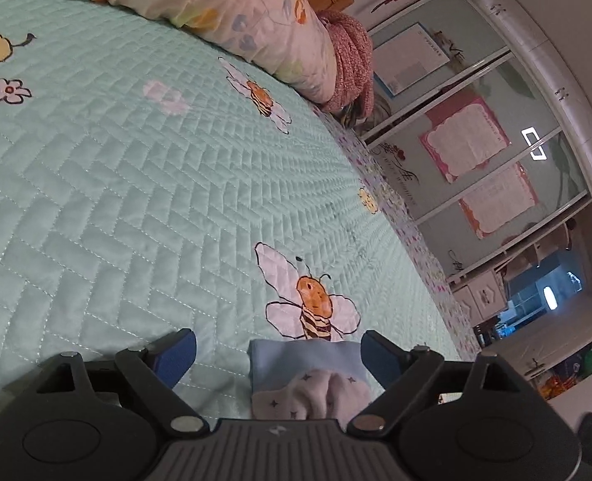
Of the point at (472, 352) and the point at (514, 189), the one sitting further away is the point at (514, 189).
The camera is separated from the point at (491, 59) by 173cm.
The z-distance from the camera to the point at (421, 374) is 8cm.
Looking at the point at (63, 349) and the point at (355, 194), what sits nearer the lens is the point at (63, 349).
